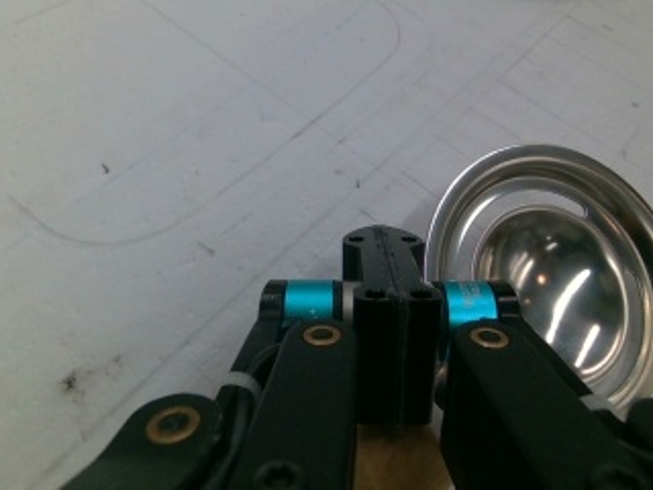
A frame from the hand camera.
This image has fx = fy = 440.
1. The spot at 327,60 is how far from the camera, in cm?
15.4 centimetres
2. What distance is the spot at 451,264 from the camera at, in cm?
10.8 centimetres
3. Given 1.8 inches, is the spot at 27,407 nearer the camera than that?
no
